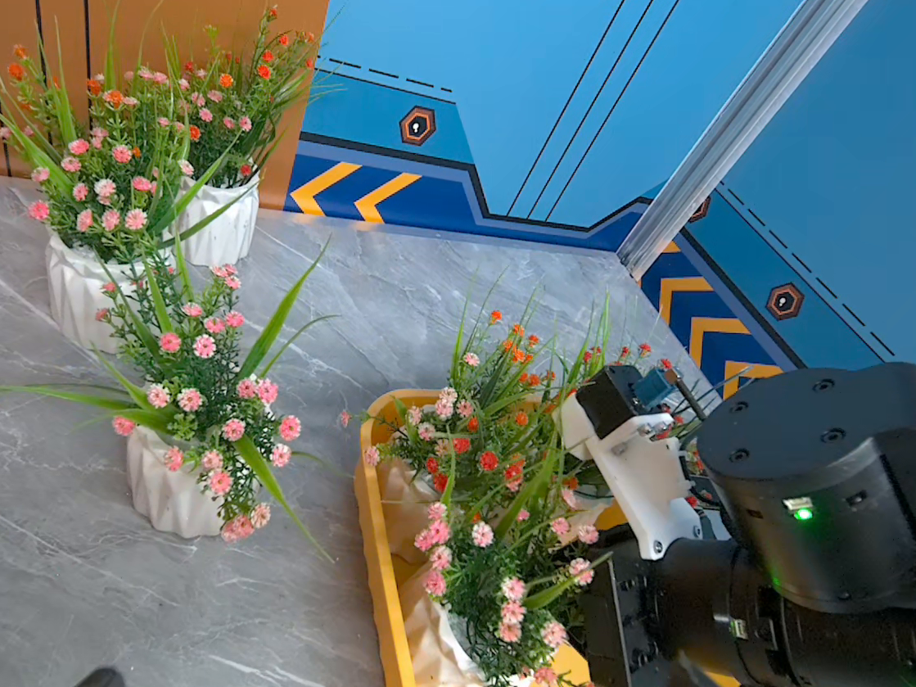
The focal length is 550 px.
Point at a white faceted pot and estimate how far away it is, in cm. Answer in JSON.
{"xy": [166, 492], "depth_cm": 33.7}
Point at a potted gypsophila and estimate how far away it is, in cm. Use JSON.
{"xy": [112, 161], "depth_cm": 34.3}
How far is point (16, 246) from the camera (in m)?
0.47
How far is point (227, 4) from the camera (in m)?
0.50
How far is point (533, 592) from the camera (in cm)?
29.9
